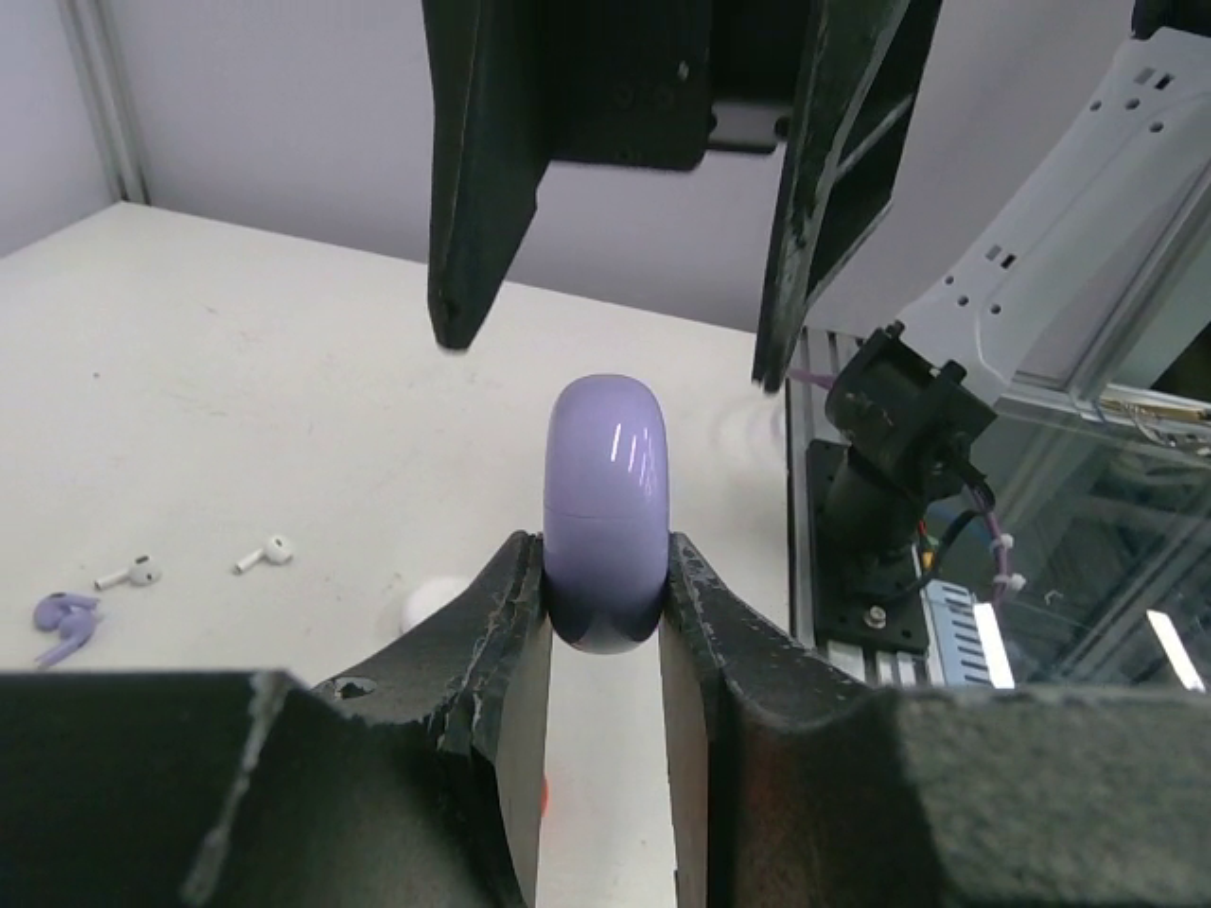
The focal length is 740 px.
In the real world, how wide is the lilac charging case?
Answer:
1.9 centimeters
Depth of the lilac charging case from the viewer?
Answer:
11.1 centimeters
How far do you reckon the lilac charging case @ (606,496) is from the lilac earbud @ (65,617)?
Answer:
39.0 centimeters
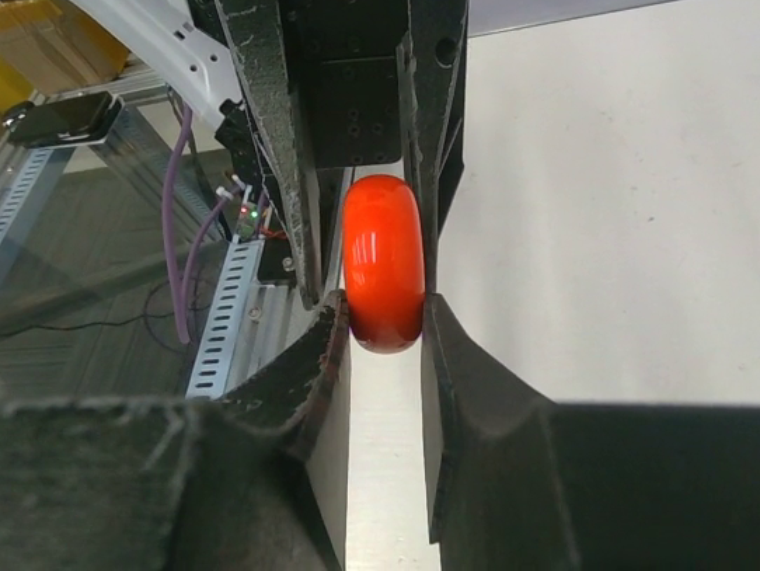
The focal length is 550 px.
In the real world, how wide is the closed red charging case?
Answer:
2.0 centimeters
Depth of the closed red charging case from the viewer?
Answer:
13.0 centimeters
